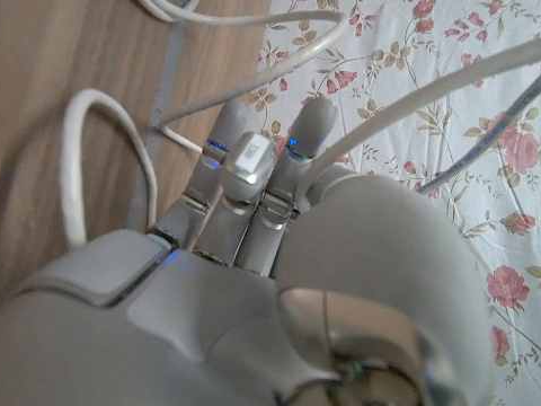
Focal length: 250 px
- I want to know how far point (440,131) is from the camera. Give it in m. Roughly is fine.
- 0.45 m
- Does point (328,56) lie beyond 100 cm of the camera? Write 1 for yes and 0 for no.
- 0
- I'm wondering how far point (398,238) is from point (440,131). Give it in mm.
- 487 mm
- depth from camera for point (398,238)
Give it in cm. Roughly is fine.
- 6 cm
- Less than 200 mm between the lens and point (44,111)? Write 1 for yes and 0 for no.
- 1
